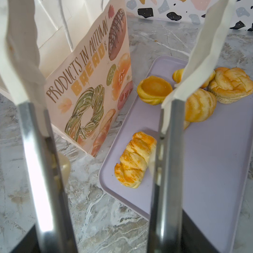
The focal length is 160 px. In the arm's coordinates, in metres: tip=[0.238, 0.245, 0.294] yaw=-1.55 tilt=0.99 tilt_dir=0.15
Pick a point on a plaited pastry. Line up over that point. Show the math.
Plaited pastry: pixel (135, 160)
Where the gripper would land: (138, 202)
Error right in the picture ≈ 0.002 m
Error up in the picture ≈ 0.069 m
Picture right, in the arm's axes = (cos(yaw), sin(yaw)) = (cos(-1.55), sin(-1.55)) = (0.021, -1.000)
Picture up, in the arm's axes = (-sin(yaw), cos(yaw)) = (1.000, 0.021)
Move = error right × picture right + error up × picture up = 0.002 × (0.021, -1.000) + 0.069 × (1.000, 0.021) = (0.069, -0.001) m
New position = tip + move = (0.238, 0.245) + (0.069, -0.001) = (0.307, 0.244) m
Length of the move = √(0.069² + (-0.001)²) = 0.069 m
Lined up already (within 0.02 m)? 0.069 ≥ 0.02, so no
